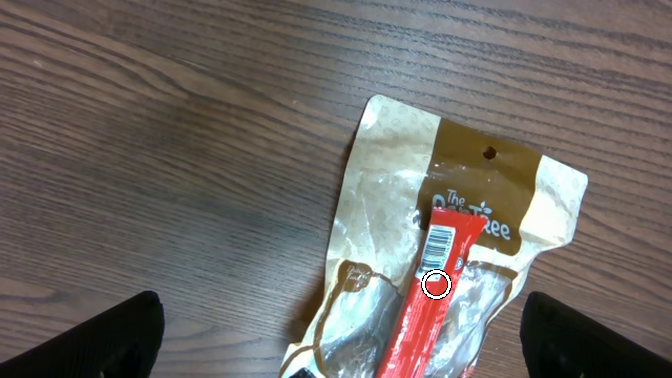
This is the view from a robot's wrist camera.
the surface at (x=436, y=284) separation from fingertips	12 cm.
